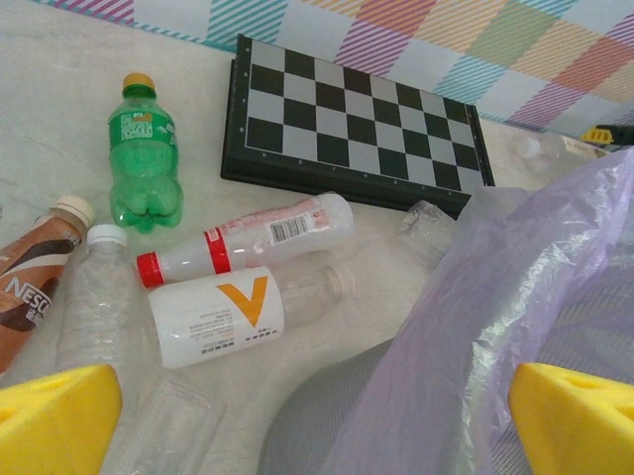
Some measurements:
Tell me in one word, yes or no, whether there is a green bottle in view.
Yes
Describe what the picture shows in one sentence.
Several plastic bottles lie on a pale surface beside a black-and-white checkered board and a bin lined with a translucent purple bag, with yellow gripper fingers at the edges.
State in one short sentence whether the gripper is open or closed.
The gripper is open.
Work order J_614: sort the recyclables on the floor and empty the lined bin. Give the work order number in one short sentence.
The work order number is J_614.
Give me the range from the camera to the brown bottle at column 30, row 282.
around 0.277 meters
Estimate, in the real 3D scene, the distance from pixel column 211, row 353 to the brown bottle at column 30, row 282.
around 0.140 meters
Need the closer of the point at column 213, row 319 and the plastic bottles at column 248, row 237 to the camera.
the point at column 213, row 319
